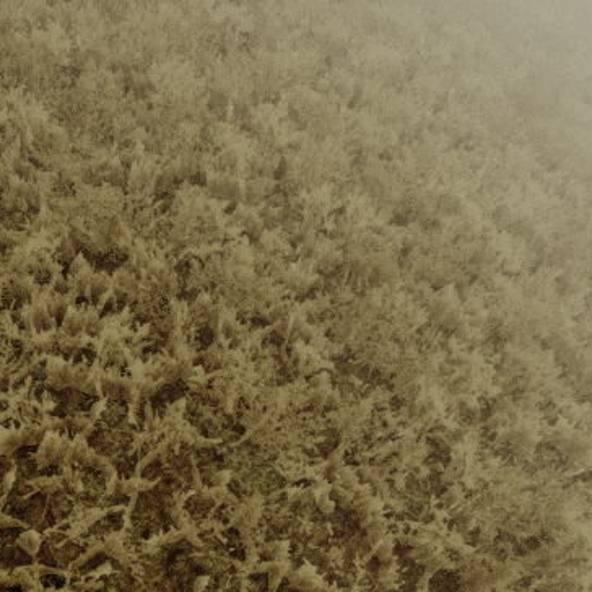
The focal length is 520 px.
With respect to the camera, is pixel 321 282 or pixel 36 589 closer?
pixel 36 589

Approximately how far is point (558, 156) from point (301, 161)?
14.8ft

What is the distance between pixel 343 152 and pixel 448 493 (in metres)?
3.80

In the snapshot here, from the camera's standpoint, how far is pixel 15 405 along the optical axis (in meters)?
3.28

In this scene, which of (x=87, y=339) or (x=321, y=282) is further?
(x=321, y=282)

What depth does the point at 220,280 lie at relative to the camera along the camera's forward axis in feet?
14.8

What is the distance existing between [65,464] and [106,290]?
4.50ft

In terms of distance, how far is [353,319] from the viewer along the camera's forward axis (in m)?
4.45

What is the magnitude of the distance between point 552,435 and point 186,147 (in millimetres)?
4279

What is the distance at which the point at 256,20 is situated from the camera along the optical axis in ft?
22.8

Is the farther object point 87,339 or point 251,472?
point 251,472

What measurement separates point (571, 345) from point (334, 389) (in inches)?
115

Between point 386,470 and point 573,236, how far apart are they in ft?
13.4

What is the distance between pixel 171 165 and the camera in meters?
4.86

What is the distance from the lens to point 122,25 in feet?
19.6

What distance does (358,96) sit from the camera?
7389mm

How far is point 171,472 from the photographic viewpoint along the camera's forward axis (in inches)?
139

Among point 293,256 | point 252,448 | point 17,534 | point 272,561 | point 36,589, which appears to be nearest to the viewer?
point 36,589

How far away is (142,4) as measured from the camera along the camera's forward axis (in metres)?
6.36

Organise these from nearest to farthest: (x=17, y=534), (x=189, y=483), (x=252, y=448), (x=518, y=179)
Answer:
1. (x=17, y=534)
2. (x=189, y=483)
3. (x=252, y=448)
4. (x=518, y=179)

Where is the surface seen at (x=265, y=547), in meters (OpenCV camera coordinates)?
(-0.20, 1.69, 3.36)

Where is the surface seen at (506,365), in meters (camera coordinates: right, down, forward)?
(2.03, 0.68, 4.88)

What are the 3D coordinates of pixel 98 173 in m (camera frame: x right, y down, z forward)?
(-1.70, -1.04, 4.68)
